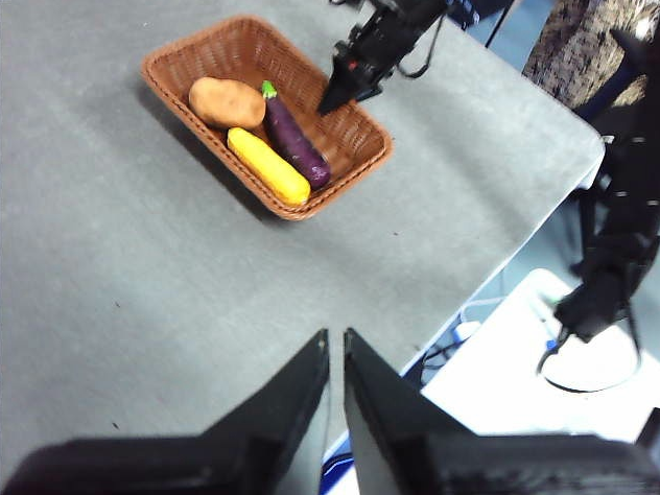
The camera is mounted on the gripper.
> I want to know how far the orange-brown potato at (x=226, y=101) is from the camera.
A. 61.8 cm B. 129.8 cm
A
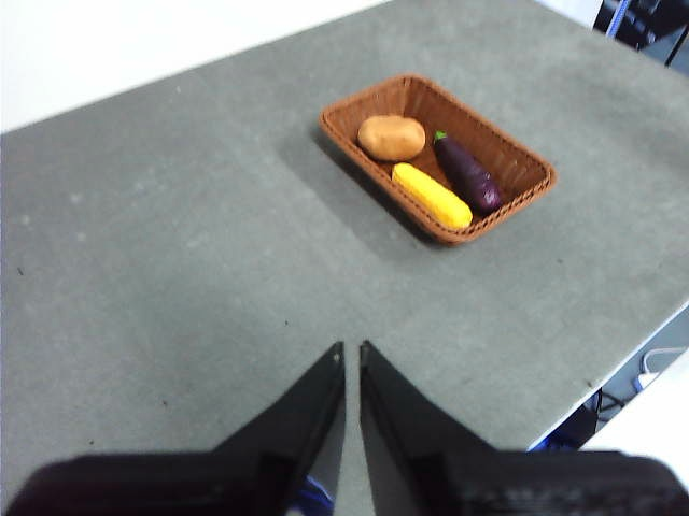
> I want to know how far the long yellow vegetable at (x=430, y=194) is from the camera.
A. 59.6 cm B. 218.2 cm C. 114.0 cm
A
